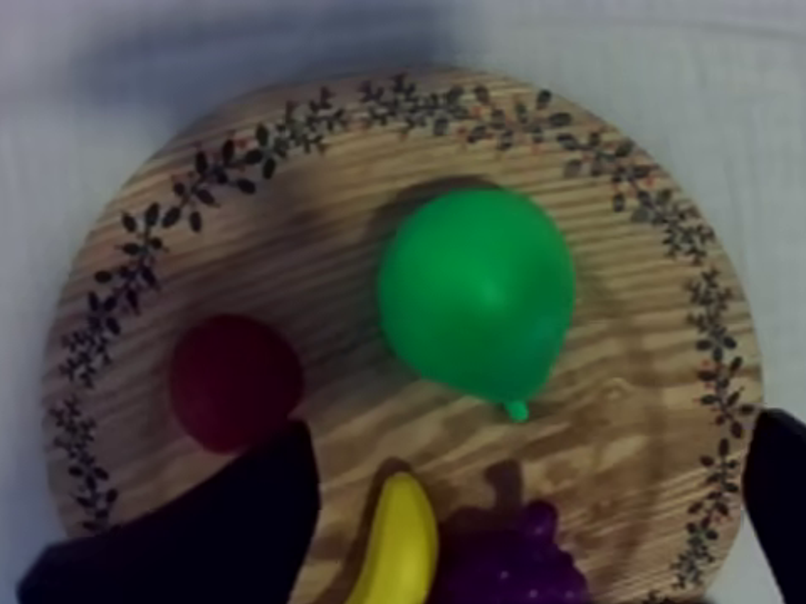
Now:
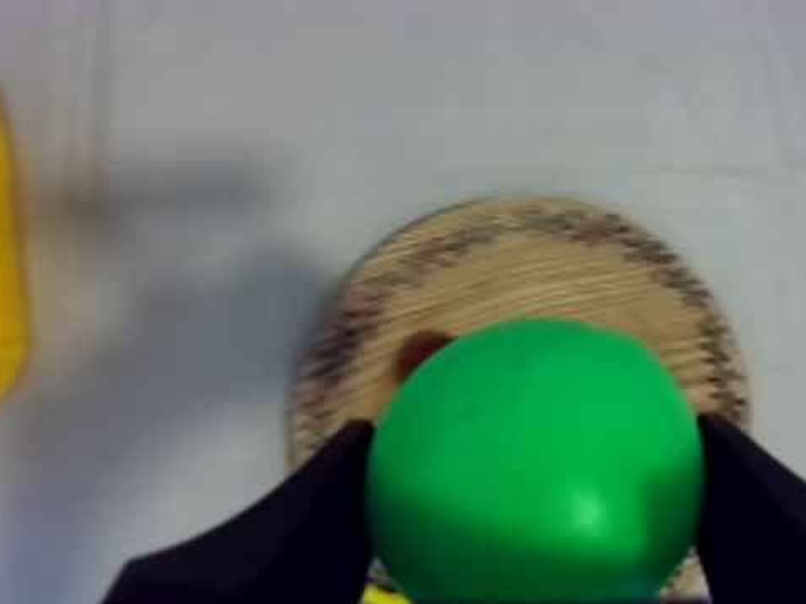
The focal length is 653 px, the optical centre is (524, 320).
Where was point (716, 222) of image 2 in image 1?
[733, 109]
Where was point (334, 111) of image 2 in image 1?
out of view
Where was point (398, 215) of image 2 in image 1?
[185, 100]
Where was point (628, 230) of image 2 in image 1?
[577, 116]
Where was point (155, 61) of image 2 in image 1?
out of view
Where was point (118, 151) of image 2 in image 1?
out of view
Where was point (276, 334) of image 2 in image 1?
[24, 297]
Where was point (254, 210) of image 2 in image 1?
out of view
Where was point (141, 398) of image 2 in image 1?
out of view
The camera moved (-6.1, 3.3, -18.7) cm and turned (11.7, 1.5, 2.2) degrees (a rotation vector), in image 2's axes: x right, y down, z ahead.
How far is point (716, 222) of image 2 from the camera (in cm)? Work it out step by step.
Match in image 1: (733, 109)
Lens distortion: too large to triangulate
Depth by eye ≈ 48.7 cm
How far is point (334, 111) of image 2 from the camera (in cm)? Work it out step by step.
Match in image 1: out of view, so can't triangulate
Depth by eye ≈ 41.1 cm
